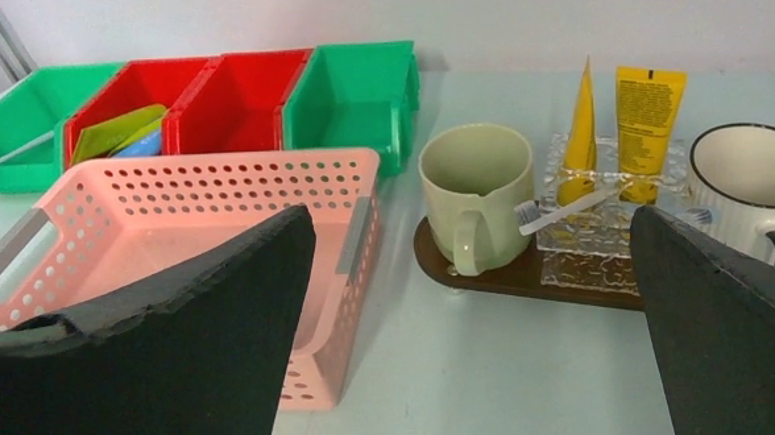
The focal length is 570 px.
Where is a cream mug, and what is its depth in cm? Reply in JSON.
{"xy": [477, 179], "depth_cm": 47.6}
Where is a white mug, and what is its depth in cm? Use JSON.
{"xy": [759, 183], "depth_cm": 42.0}
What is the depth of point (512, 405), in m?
0.386
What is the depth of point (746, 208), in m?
0.351
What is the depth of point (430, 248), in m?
0.475
